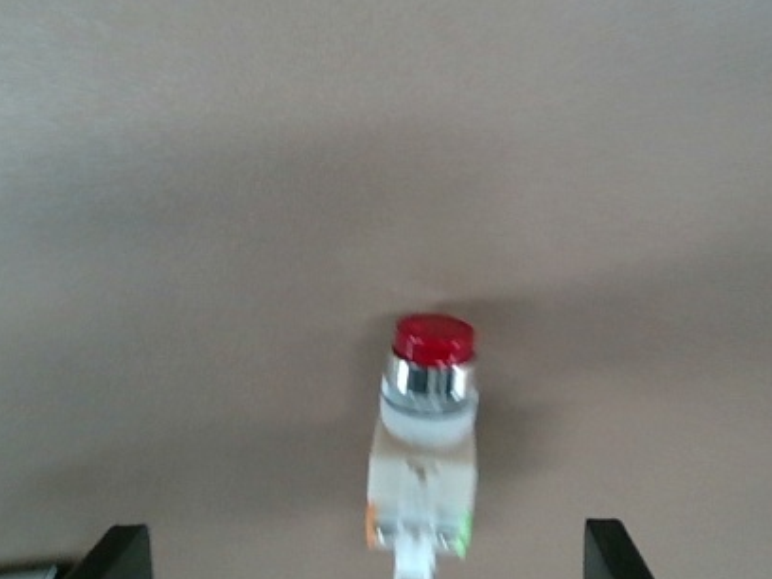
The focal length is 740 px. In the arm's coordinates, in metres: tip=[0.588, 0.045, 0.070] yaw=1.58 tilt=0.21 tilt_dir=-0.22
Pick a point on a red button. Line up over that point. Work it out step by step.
Red button: pixel (432, 339)
Where the gripper would land: (392, 419)
Offset right in the picture ≈ 0.012 m
Offset up in the picture ≈ 0.022 m
Picture right, in the arm's axes = (cos(yaw), sin(yaw)) = (cos(1.58), sin(1.58)) = (-0.009, 1.000)
Picture up, in the arm's axes = (-sin(yaw), cos(yaw)) = (-1.000, -0.009)
Move = offset right · picture right + offset up · picture up = 0.012 · (-0.009, 1.000) + 0.022 · (-1.000, -0.009) = (-0.022, 0.012) m
Target = tip + move = (0.588, 0.045) + (-0.022, 0.012) = (0.566, 0.057) m
Length of the move = √((-0.022)² + 0.012²) = 0.025 m
Lined up already (within 0.02 m)? 0.025 ≥ 0.02, so no
